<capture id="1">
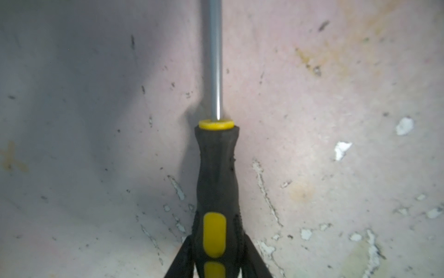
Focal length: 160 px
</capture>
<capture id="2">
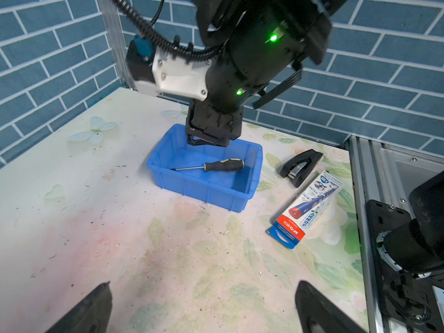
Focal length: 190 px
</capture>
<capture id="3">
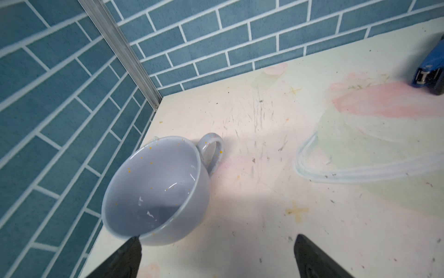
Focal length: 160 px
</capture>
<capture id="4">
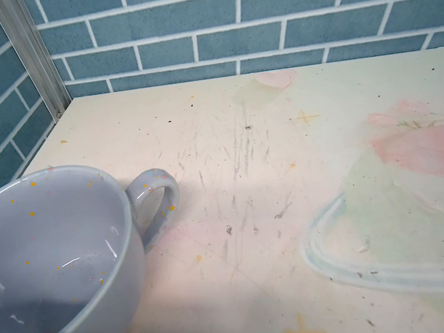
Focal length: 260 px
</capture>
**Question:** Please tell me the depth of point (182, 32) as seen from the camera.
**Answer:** 37.9 cm.

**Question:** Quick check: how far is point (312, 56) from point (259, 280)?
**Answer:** 33.8 cm.

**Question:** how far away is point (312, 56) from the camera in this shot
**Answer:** 41.6 cm.

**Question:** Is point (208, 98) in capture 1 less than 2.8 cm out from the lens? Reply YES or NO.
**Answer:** NO.

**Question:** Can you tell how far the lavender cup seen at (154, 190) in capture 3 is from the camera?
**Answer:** 22.0 cm.

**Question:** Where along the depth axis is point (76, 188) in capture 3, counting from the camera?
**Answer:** 27.3 cm.

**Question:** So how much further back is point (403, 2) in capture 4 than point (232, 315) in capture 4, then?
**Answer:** 22.8 cm.

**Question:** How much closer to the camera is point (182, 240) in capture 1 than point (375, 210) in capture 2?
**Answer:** 28.4 cm.

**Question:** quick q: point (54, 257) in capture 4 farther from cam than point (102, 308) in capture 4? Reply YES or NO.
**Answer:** YES.

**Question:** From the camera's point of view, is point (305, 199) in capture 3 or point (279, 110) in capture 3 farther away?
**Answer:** Point (279, 110) in capture 3.

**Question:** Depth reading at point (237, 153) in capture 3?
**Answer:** 24.3 cm.

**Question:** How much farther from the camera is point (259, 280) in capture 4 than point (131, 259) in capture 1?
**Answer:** 6.4 cm.

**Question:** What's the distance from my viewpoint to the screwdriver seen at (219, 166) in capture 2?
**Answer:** 39.6 cm.

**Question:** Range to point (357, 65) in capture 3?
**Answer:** 28.4 cm.

